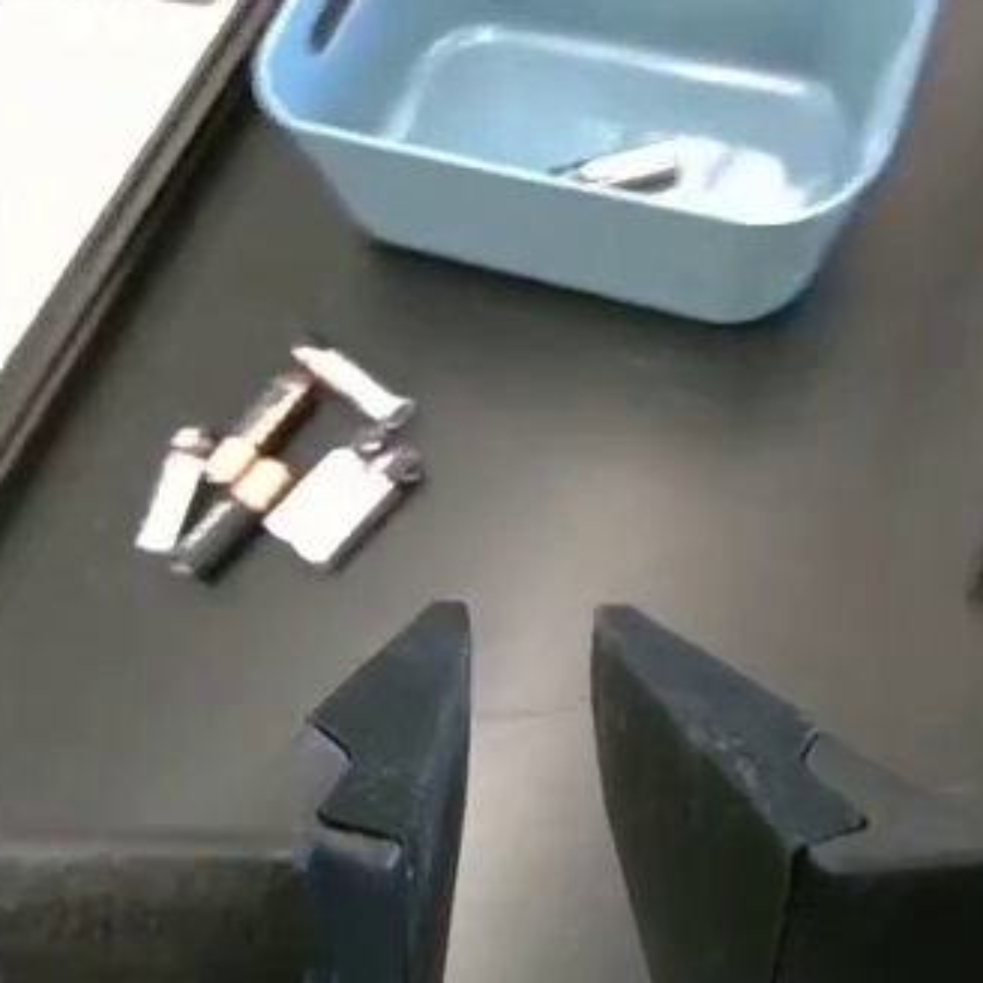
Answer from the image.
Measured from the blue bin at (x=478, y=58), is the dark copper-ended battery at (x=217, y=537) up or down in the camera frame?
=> down
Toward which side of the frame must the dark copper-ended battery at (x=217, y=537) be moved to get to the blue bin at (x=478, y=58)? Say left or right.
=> right
